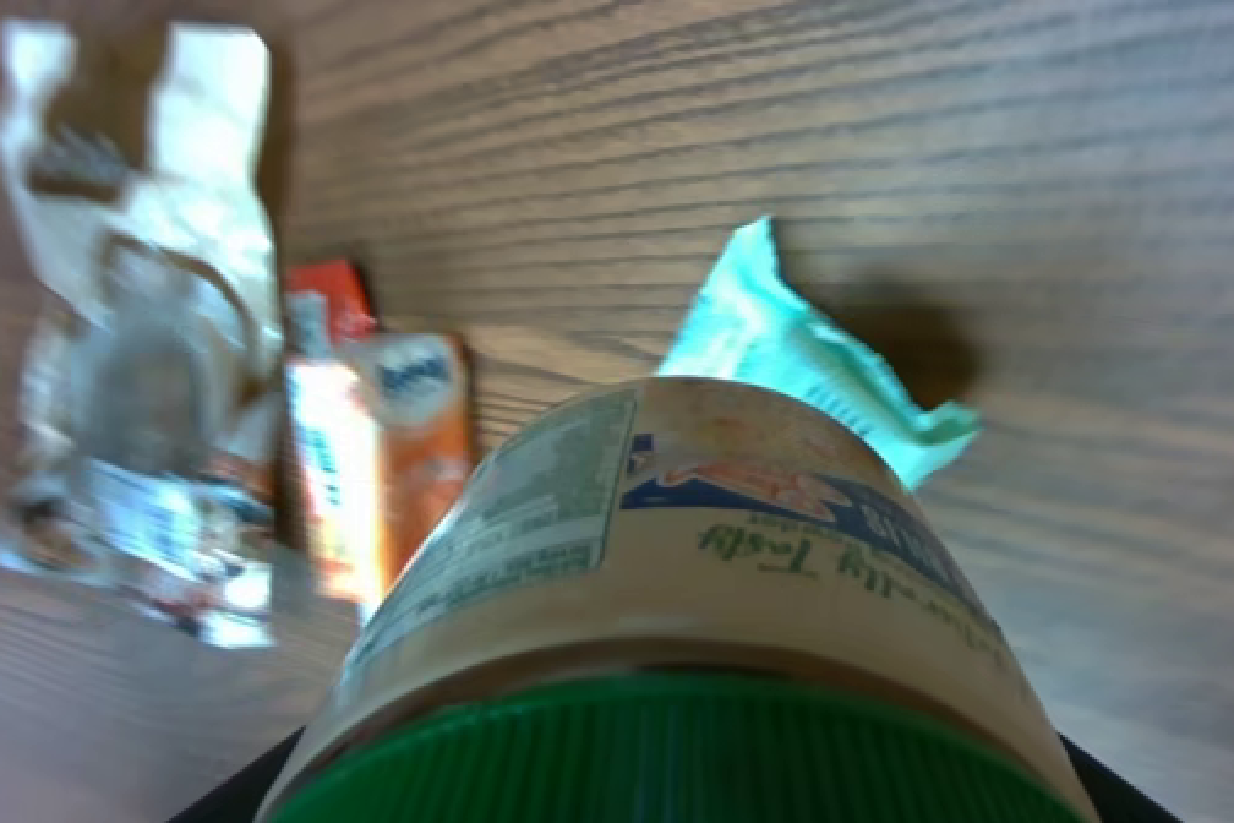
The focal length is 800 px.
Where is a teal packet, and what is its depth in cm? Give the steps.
Position in the image: (755, 339)
Opposite edges: (700, 289), (973, 433)
Size in pixels = √((973 - 700)² + (433 - 289)²) = 309 px
Physical size ≈ 7.5 cm
Distance from the camera = focal length · physical size / size in pixels = 800 · 7.5 / 309 = 19.4 cm
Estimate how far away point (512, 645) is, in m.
0.06
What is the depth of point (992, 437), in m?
0.20
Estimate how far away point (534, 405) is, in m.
0.26
